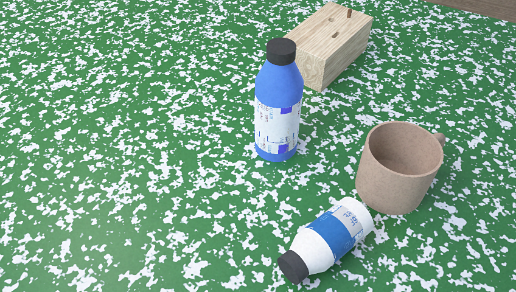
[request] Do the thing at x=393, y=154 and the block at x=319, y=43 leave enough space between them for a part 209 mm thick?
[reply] No.
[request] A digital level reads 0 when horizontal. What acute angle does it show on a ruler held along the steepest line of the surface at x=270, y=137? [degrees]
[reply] 90 degrees.
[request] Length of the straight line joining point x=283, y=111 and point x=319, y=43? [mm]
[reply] 178 mm.
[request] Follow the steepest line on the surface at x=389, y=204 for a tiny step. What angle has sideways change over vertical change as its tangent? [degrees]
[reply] 1 degree.
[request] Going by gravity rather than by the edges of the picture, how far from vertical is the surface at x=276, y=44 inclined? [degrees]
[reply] 90 degrees.
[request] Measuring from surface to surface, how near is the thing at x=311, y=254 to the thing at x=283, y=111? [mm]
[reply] 92 mm.
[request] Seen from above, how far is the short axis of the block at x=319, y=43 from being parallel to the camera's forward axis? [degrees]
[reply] 52 degrees.
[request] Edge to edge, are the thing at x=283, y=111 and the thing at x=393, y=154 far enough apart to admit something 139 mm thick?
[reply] No.
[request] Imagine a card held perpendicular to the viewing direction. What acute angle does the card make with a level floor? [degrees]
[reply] 42 degrees.
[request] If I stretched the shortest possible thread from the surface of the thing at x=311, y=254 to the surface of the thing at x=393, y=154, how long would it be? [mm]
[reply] 32 mm.
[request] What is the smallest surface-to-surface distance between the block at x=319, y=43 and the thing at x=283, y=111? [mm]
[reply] 95 mm.
